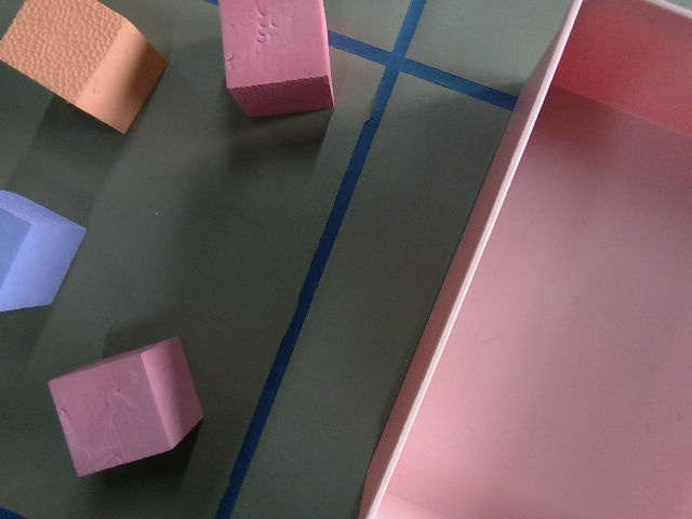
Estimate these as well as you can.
Q1. What's the 3D distance the point at (x=310, y=483) to the point at (x=284, y=134)?
[A] 11.7 cm
[B] 5.6 cm
[C] 24.1 cm
A1. C

Q2. Ranking the point at (x=597, y=53) and the point at (x=64, y=154) by distance from the camera, which comes out farther?
[A] the point at (x=597, y=53)
[B] the point at (x=64, y=154)
A2. B

Q3. Say whether the point at (x=635, y=291) is located less than 70 cm from the camera that shot this.
[A] Yes
[B] No
A3. A

Q4. For this image, determine the depth of the point at (x=310, y=483).
[A] 62.1 cm
[B] 34.2 cm
A4. B

Q5. Please tell me the depth of the point at (x=642, y=79) as seen from the camera.
[A] 8.1 cm
[B] 57.4 cm
[C] 15.6 cm
[D] 30.0 cm
A5. D

Q6. What is the depth value of the point at (x=284, y=134)?
[A] 34.5 cm
[B] 59.7 cm
A6. A

